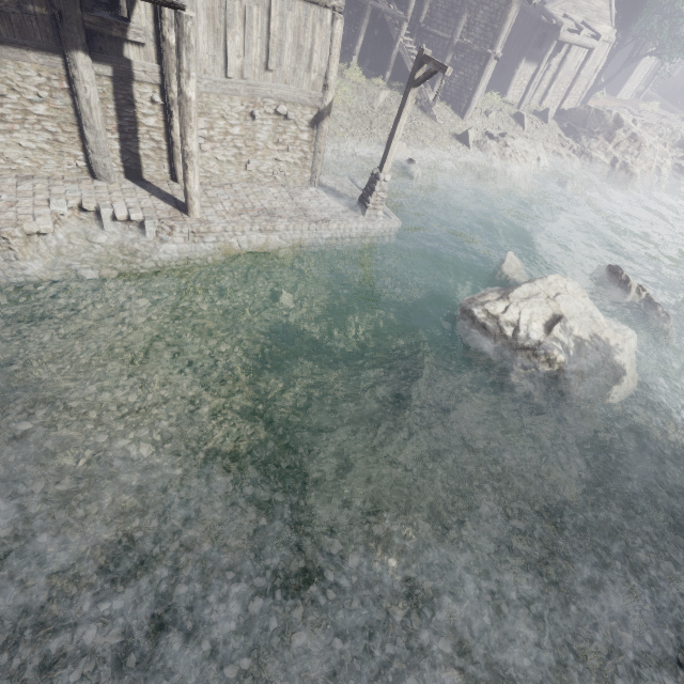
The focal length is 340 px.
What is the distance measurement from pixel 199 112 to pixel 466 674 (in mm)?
14403

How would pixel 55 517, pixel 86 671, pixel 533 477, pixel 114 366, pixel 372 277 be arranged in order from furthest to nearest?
pixel 372 277 > pixel 533 477 > pixel 114 366 > pixel 55 517 > pixel 86 671

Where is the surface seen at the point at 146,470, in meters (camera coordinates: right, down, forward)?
(-3.69, 2.44, 6.47)

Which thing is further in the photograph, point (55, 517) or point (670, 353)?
point (670, 353)

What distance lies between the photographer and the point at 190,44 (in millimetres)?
7355

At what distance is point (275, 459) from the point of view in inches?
282

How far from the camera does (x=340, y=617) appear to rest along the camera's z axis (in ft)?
18.3

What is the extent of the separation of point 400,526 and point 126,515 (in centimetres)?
500

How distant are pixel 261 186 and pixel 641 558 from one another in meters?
14.9

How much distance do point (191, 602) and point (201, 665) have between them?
79 centimetres

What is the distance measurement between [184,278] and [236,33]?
6.79 m

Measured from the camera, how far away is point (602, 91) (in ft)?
123

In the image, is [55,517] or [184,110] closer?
[55,517]

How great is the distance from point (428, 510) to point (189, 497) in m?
4.72

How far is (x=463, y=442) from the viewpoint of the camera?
8.46m

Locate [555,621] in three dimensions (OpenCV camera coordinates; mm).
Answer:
(3845, 5040, 6168)

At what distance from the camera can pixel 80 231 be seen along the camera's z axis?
31.3ft

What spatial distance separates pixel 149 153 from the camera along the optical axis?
1030 centimetres

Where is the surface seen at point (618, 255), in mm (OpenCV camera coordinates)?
(15348, -4780, 19000)

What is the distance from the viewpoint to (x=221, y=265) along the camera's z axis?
1069 centimetres

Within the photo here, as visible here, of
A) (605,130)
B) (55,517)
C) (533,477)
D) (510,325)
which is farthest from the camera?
(605,130)

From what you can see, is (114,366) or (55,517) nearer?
(55,517)

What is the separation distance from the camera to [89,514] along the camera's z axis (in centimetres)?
582
